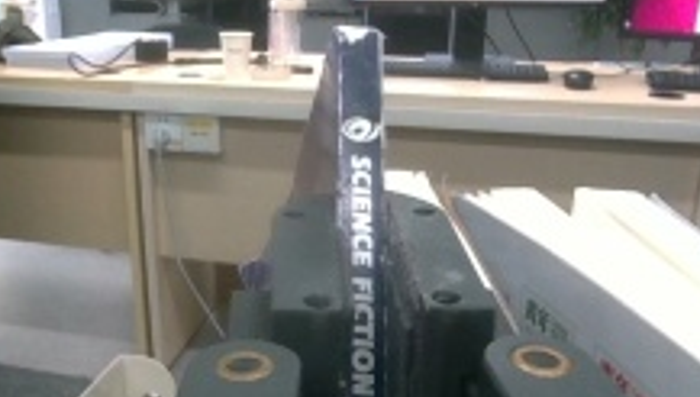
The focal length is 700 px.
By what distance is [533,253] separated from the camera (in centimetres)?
18.2

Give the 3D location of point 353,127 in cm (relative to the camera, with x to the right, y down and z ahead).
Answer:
(0.0, -1.0, 9.6)

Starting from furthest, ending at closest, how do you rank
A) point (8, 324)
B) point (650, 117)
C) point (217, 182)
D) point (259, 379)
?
point (8, 324), point (217, 182), point (650, 117), point (259, 379)

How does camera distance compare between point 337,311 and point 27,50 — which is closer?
point 337,311

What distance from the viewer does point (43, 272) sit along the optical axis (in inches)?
88.63

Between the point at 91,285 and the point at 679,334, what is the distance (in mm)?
2250

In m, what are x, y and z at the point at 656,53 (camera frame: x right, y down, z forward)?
(0.749, -0.357, 1.796)

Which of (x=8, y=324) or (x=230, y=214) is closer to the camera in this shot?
(x=230, y=214)

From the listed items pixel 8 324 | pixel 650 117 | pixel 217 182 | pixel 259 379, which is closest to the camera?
pixel 259 379

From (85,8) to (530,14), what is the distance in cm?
362.2

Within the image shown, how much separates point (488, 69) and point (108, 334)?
4.030 feet

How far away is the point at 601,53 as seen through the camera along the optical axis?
1903mm

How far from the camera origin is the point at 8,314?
1.982 metres

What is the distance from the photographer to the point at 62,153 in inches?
61.04

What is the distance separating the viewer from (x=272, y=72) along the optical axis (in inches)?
61.92

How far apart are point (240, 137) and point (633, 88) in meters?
0.823

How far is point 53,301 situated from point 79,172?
2.256 ft

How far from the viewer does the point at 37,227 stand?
163.3 cm

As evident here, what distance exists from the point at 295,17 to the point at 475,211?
4.992 feet

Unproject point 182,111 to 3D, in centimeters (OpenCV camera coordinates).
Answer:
(-36.1, -18.6, 148.1)

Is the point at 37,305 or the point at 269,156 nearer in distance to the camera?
the point at 269,156

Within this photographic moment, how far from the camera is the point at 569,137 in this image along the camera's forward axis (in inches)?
54.91

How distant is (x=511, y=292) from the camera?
198mm
